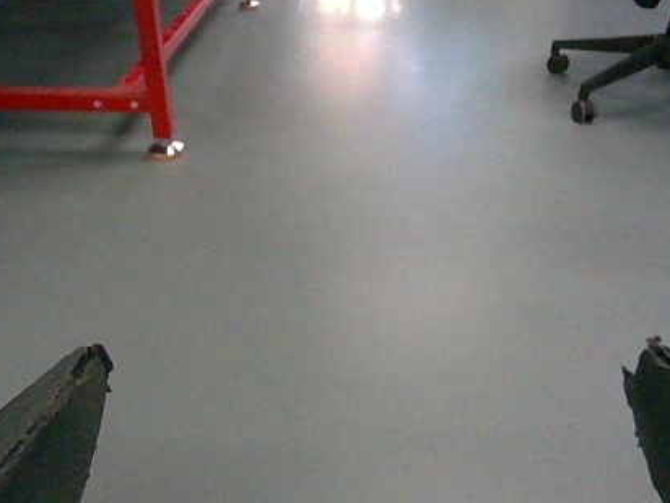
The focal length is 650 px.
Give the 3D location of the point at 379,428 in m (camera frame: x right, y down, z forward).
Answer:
(0.056, 0.223, 0.836)

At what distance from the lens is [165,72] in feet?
4.452

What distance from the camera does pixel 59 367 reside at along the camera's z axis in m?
0.093

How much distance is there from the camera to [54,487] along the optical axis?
0.284ft

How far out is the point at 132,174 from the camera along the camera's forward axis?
1.372 metres

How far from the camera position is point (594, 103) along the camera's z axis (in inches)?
70.80

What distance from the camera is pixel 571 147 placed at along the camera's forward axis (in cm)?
154.9

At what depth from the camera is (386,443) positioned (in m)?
0.820

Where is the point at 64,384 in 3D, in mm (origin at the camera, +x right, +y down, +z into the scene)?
(-37, 18, 88)

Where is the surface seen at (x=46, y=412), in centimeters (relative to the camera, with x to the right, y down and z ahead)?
(-3.7, 2.1, 8.3)

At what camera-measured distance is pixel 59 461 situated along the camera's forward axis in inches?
3.42

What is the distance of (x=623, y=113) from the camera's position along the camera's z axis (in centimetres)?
174.3
